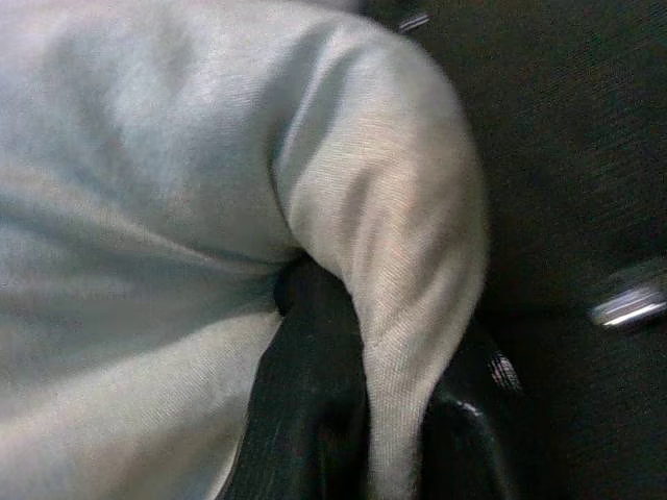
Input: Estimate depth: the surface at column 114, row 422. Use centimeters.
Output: Around 8.4 centimeters.
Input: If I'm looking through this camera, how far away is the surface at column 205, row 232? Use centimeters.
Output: Around 8.1 centimeters.
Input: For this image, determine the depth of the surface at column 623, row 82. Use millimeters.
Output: Around 142 millimeters.
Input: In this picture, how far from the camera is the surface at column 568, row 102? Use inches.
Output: Around 6.4 inches.
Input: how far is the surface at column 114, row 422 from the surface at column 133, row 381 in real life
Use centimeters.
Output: Around 0.8 centimeters.
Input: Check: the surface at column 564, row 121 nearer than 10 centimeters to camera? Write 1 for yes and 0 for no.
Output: 0
